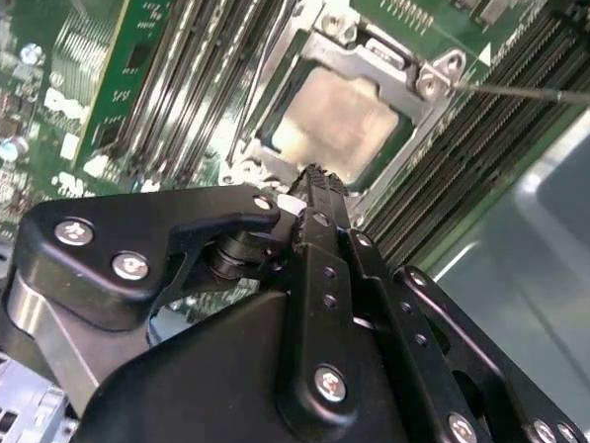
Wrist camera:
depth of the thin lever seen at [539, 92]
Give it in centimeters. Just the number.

16.1

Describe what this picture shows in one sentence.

A black robotic gripper is positioned over a green circuit board with a processor in a metal socket and rows of memory slots beside it.

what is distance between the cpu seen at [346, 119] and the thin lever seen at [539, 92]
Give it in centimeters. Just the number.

8.0

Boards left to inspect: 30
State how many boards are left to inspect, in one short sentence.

There are 30 boards left to inspect.

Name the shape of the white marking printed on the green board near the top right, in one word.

Triangle

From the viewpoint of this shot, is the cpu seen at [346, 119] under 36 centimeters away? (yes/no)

Yes

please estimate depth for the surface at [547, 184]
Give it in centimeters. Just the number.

17.6

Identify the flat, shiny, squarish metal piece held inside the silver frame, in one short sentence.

It is a computer processor (CPU).

